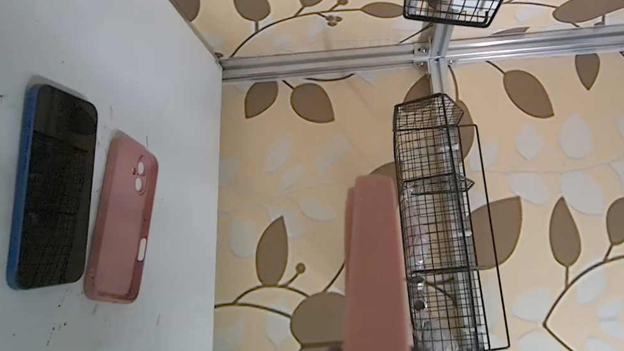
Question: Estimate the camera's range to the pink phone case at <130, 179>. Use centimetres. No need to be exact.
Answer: approx. 45 cm

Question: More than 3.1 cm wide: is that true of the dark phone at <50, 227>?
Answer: yes

